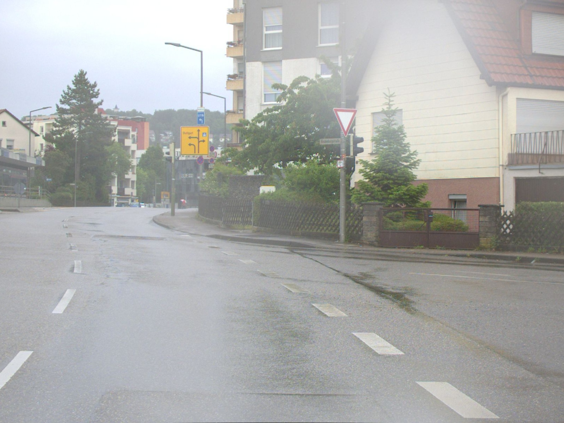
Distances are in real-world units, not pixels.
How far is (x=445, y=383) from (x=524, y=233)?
65.6ft

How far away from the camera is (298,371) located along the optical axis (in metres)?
9.95

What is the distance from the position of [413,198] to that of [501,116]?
3.51m

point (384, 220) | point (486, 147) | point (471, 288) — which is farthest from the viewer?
point (486, 147)

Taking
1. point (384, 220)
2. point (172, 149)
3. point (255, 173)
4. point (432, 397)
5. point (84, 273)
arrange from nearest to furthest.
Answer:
point (432, 397), point (84, 273), point (384, 220), point (255, 173), point (172, 149)

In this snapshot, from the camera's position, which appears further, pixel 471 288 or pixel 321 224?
pixel 321 224

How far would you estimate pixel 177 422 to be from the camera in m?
7.73

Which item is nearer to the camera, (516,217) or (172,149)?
(516,217)

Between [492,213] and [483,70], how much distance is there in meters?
6.15

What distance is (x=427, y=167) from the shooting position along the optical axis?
3589 centimetres

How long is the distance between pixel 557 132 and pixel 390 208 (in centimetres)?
570

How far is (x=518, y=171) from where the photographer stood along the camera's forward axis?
32618 mm

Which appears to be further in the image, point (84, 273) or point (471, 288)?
point (84, 273)

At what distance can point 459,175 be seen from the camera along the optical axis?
3465 cm

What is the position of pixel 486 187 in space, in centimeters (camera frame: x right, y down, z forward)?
(567, -68, 3349)

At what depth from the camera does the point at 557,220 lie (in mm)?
28356

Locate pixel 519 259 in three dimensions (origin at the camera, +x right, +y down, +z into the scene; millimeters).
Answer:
(5195, 1047, 26515)

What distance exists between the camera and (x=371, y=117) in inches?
1522

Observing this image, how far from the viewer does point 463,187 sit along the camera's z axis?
1357 inches

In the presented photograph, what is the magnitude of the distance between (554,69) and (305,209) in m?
7.93

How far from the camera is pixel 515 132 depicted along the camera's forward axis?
32683 millimetres

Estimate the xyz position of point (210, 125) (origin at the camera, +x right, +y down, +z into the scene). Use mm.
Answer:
(-3693, -4418, 62347)

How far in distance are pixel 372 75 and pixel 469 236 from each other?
10436 mm
